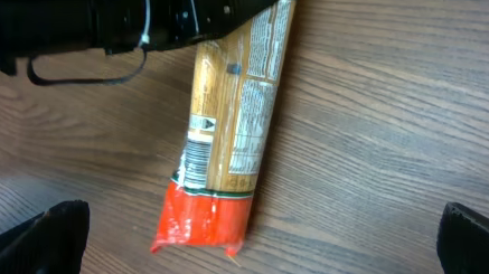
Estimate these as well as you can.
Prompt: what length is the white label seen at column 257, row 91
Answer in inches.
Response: 3.2

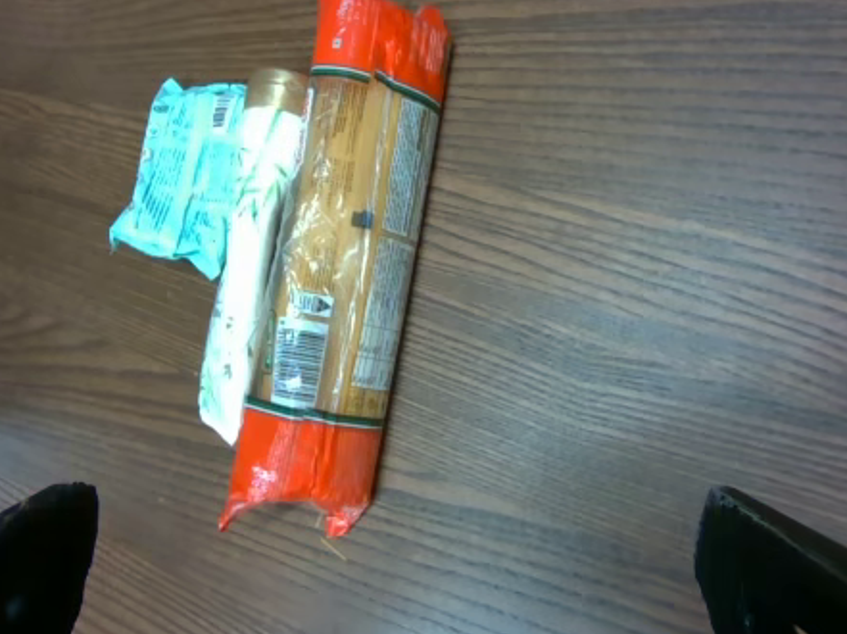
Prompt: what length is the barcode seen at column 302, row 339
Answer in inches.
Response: 1.7

